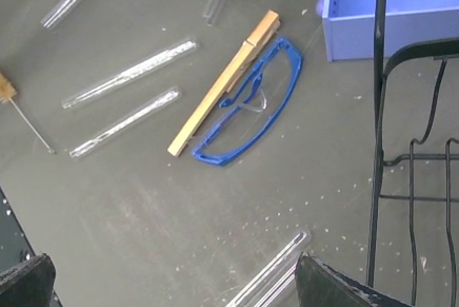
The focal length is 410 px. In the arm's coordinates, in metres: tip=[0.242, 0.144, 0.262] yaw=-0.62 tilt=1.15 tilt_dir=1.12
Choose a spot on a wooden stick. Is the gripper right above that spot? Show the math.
Wooden stick: at (270, 24)
Where the gripper would land: (271, 297)
Offset right in the picture ≈ 0.016 m
Offset up in the picture ≈ 0.268 m
Picture right, in the arm's axes = (cos(yaw), sin(yaw)) = (cos(-0.62), sin(-0.62)) = (0.814, -0.581)
Picture up, in the arm's axes = (-sin(yaw), cos(yaw)) = (0.581, 0.814)
Move = offset right · picture right + offset up · picture up = 0.016 · (0.814, -0.581) + 0.268 · (0.581, 0.814) = (0.169, 0.209) m
Target = tip + move = (0.242, 0.144) + (0.169, 0.209) = (0.411, 0.353) m
Distance to move = √(0.169² + 0.209²) = 0.269 m
Lined up (within 0.02 m)? 0.269 ≥ 0.02, so no
